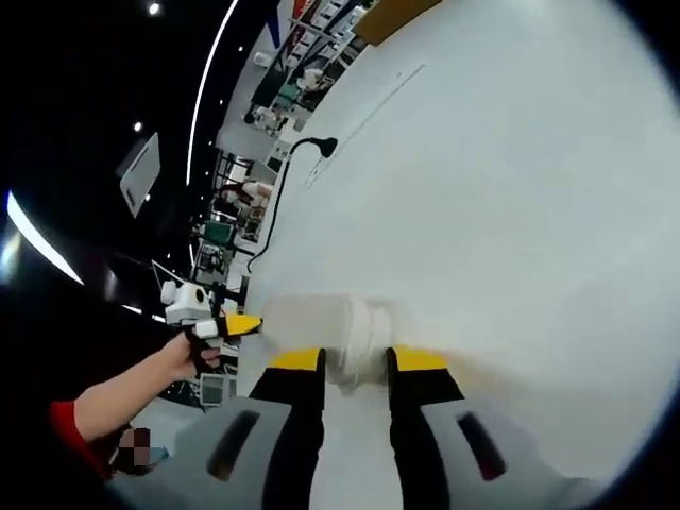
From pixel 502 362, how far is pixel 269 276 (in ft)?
1.501

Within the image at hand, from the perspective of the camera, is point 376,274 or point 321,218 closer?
point 376,274

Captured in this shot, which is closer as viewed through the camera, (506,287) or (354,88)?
(506,287)

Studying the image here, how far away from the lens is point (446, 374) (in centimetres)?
7.5

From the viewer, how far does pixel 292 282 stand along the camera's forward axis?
0.319 meters

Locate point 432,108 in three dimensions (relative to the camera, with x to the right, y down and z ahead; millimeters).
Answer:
(74, -127, 166)

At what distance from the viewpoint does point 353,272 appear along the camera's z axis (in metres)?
0.194

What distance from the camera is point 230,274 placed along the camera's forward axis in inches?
77.52

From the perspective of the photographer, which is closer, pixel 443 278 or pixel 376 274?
pixel 443 278

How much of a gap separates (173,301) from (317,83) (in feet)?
15.381

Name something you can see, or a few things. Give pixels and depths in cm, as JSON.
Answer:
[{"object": "case", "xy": [357, 335], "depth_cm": 11.9}]

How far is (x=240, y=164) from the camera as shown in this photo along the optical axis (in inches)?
203.16

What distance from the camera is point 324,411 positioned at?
15.8cm

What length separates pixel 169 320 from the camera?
24.5 cm

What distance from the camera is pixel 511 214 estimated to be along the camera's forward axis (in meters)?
0.091

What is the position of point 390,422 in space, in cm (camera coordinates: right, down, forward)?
(2.3, 10.5, 10.4)

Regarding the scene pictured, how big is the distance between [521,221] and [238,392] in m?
0.707

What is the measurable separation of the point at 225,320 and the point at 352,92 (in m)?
0.506
